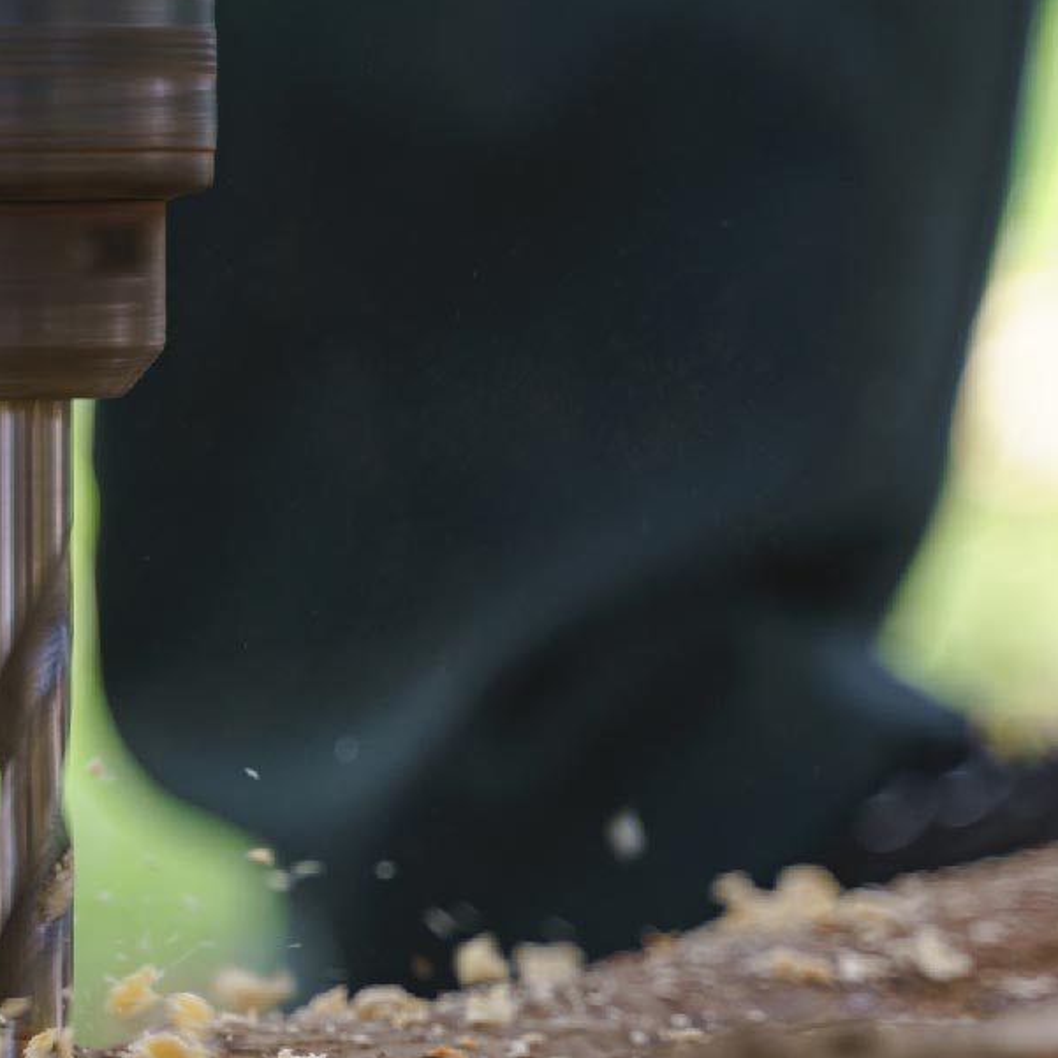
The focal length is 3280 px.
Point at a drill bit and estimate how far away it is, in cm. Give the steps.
Position in the image: (27, 712)
Opposite edges: (16, 1055), (27, 407)
Span in the image = sqrt((27 - 16)^2 + (1055 - 407)^2) = 648 px
Actual span ≈ 8.0 cm
Distance from the camera = focal length * actual span / span in the image = 3280 * 8.0 / 648 = 40.5 cm
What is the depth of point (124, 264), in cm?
38.4
